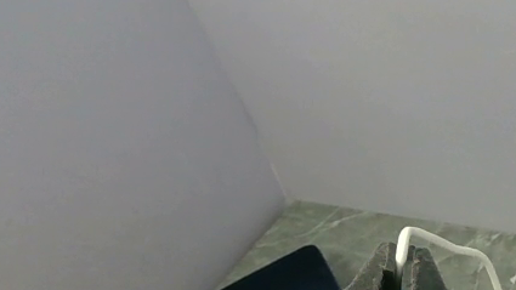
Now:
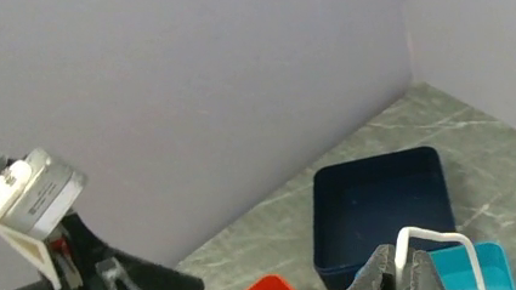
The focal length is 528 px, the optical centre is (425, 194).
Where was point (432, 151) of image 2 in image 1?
[314, 248]
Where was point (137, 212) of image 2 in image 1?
out of view
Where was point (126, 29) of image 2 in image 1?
[7, 210]
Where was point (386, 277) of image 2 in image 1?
on the gripper
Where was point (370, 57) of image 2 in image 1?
[242, 189]
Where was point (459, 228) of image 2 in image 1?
out of view
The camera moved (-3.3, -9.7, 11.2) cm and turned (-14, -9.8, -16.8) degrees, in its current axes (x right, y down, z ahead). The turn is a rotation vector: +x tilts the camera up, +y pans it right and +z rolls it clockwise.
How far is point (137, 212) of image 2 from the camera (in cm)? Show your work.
Same point in image 1: out of view, so can't triangulate
Depth by eye ≈ 70.6 cm
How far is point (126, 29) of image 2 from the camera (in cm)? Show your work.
Same point in image 1: (7, 210)
Lens distortion: too large to triangulate
Depth by eye ≈ 59.3 cm
